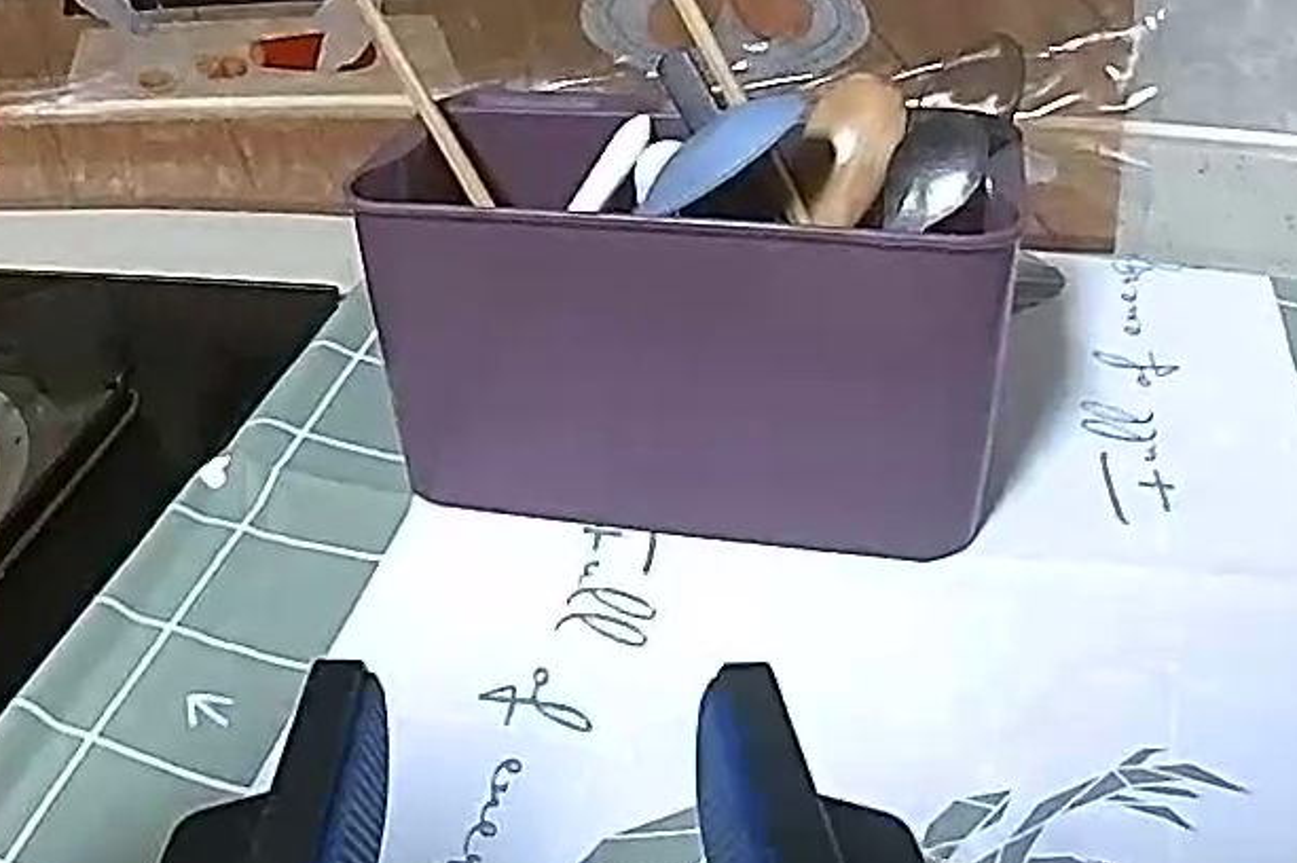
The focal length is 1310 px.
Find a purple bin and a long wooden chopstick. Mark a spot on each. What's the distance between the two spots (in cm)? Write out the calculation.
Purple bin: pixel (610, 369), depth ≈ 37.0 cm
Long wooden chopstick: pixel (445, 159), depth ≈ 42.1 cm
Gap across the image ≈ 8.5 cm
Depth gap = 42.1 - 37.0 = 5.1 cm
Total distance = √(gap across the image² + depth gap²) = √(8.5² + 5.1²) = 9.9 cm
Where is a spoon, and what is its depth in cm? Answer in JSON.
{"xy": [857, 111], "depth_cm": 37.5}
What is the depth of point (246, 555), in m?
0.405
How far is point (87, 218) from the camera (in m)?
0.645
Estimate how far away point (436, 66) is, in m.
0.569
